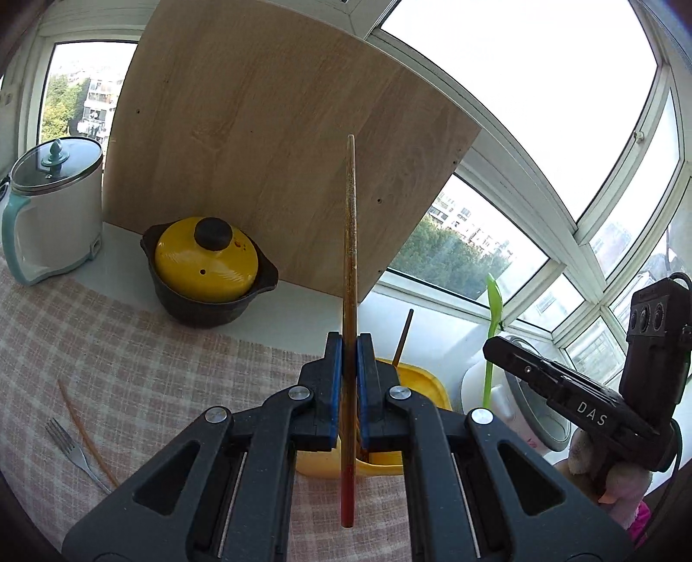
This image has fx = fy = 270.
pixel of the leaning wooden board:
(268, 143)
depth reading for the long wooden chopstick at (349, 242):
142 mm
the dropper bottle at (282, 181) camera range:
Not in the image
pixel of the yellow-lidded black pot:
(208, 268)
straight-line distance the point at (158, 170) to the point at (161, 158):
21 mm
